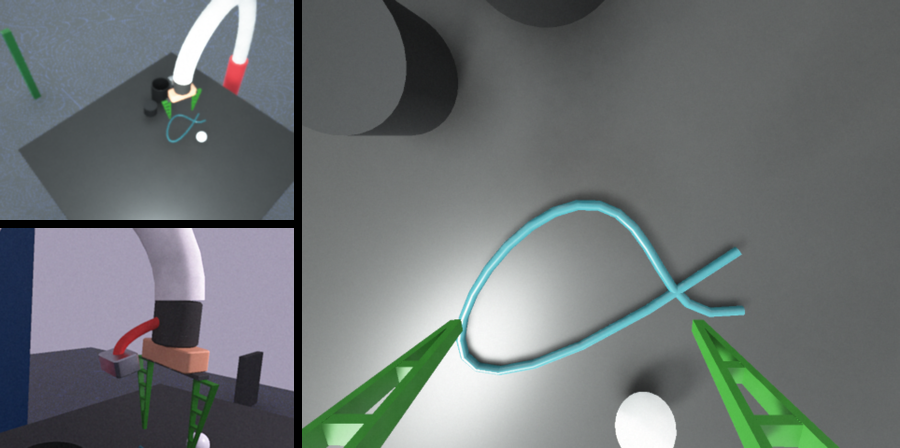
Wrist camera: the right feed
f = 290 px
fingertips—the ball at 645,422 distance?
105 millimeters
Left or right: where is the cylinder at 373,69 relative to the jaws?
left
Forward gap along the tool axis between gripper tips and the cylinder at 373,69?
14 millimeters
